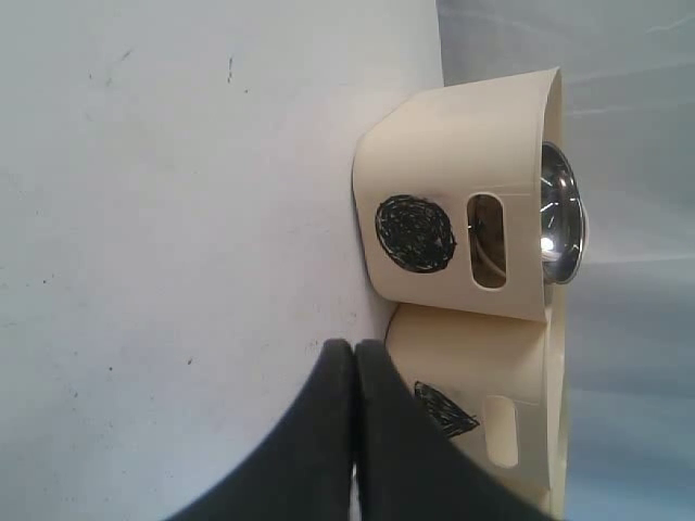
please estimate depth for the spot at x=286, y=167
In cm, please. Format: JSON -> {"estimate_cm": 33.4}
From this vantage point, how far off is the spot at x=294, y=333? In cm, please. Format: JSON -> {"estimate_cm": 34.5}
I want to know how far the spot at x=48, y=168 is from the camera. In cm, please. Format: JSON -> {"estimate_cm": 18.9}
